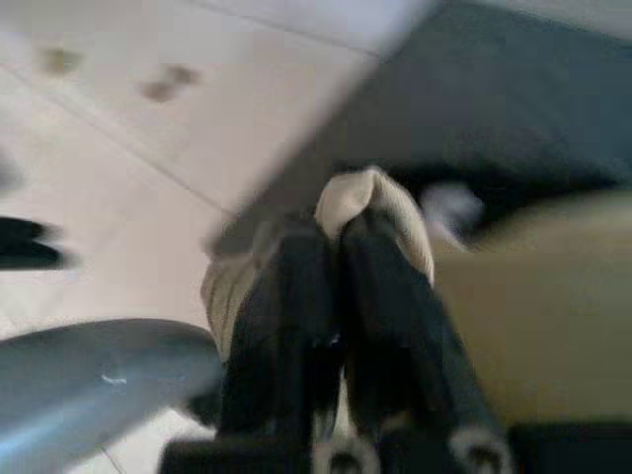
d(the beige cloth at pixel (344, 199), pixel (290, 244)) (mm)	20
range to pixel (290, 244) (mm)	72
Euclidean distance pixel (428, 288) to pixel (349, 201) (mm)	27
farther item, pixel (371, 280) vs the beige cloth at pixel (344, 199)	beige cloth at pixel (344, 199)
